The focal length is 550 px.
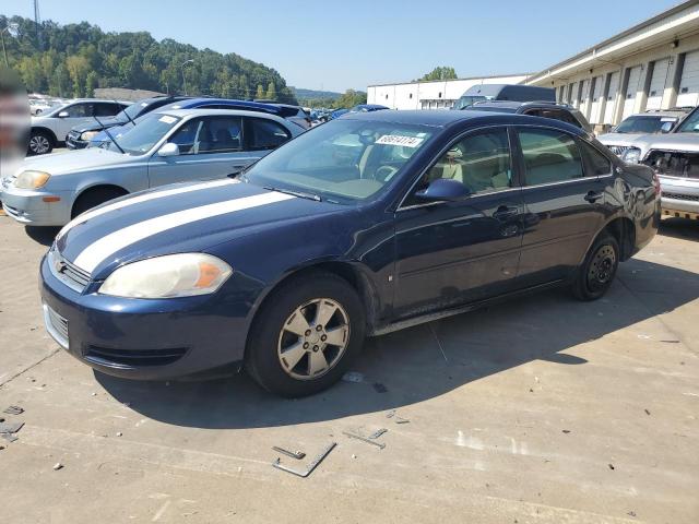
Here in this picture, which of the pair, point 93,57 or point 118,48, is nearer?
point 93,57

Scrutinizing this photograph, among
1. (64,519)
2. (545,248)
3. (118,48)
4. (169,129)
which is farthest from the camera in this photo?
(118,48)

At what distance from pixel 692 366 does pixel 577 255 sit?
3.85 feet

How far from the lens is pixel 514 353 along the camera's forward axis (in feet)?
13.0

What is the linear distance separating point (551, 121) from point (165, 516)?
3895 mm

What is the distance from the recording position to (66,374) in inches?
134

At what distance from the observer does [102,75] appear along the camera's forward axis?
49062 millimetres

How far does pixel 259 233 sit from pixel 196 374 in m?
0.80

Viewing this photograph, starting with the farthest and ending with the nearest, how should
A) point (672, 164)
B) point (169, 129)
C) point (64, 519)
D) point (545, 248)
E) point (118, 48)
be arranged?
point (118, 48) → point (672, 164) → point (169, 129) → point (545, 248) → point (64, 519)

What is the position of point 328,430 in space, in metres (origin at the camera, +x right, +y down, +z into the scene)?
(-0.11, 0.89, 2.92)

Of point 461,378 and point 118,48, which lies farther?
point 118,48

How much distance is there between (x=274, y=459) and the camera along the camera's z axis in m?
2.68

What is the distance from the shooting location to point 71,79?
39.8 metres

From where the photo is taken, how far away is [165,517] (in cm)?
228

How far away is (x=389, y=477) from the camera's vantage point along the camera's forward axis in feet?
8.48

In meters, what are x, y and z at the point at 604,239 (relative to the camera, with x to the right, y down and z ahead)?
(2.23, -0.20, 4.84)

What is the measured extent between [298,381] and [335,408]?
0.26 meters

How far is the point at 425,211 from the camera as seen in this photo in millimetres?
3473

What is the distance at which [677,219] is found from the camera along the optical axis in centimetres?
938

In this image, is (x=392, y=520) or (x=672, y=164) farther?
(x=672, y=164)

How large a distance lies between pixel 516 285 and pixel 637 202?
5.80ft

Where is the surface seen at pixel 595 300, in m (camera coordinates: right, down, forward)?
(2.26, 0.36, 5.09)

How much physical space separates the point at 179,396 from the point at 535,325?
9.16 feet
